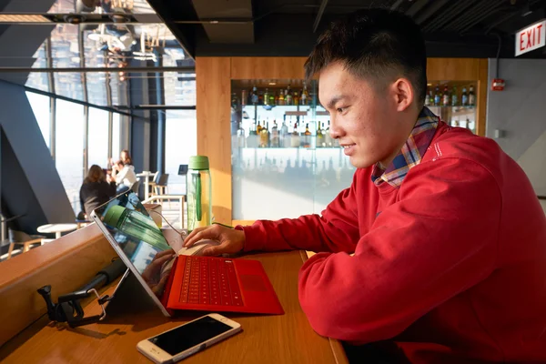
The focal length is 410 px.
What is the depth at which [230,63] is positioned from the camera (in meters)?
4.49

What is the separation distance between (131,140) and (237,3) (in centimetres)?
1201

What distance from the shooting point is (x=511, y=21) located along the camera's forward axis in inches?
177

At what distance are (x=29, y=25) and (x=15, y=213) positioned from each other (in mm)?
4121

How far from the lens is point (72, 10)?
339 cm

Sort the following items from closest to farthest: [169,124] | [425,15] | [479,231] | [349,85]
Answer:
[479,231], [349,85], [425,15], [169,124]

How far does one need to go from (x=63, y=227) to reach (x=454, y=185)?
555cm

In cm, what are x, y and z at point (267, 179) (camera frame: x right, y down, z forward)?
(-7, -3, 466)

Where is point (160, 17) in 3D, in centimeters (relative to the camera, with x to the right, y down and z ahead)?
(-83, -121, 304)

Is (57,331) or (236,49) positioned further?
(236,49)

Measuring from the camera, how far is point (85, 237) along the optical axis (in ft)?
4.12

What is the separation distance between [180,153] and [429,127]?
15.4m

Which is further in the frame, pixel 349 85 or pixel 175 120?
pixel 175 120

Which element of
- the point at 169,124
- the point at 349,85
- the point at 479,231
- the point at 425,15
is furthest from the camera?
the point at 169,124

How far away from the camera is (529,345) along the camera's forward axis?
2.82 ft

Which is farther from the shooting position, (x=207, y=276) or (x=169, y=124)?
(x=169, y=124)

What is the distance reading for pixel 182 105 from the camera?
12516 millimetres

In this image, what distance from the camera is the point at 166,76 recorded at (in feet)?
24.8

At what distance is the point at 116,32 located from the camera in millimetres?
4305

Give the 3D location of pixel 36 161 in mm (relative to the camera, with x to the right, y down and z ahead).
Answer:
(-4148, -360, 7246)

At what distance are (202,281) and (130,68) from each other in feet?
16.0

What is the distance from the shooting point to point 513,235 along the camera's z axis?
82cm

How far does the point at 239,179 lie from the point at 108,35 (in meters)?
2.08
